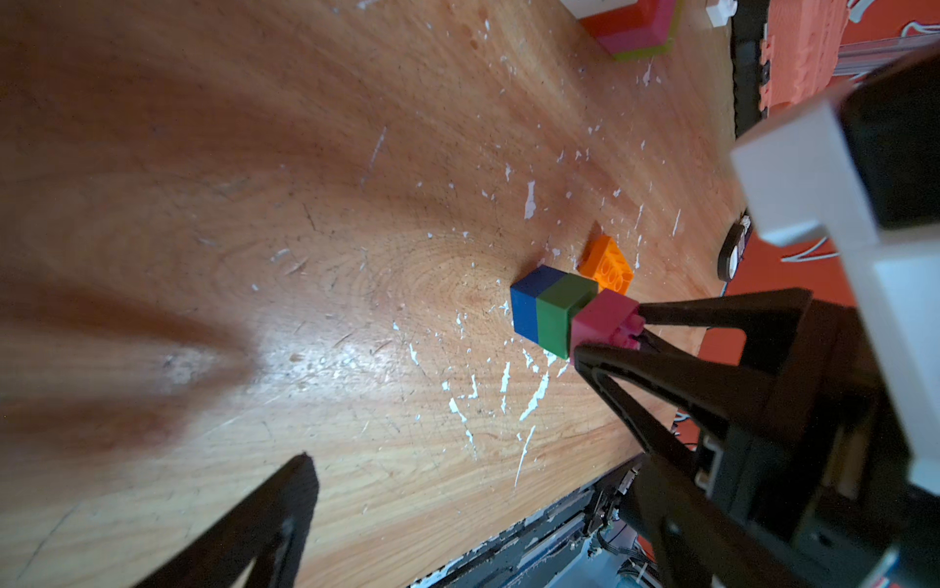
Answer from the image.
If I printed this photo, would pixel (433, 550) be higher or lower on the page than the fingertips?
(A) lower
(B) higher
(A) lower
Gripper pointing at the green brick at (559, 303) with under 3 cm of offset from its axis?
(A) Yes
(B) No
(B) No
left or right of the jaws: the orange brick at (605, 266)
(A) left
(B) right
(B) right
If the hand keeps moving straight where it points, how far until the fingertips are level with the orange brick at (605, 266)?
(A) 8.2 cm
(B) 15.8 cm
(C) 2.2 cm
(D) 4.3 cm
(B) 15.8 cm
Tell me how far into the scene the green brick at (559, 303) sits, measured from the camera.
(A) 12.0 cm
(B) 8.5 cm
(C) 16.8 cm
(C) 16.8 cm
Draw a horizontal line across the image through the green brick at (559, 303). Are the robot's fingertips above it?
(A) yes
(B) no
(B) no
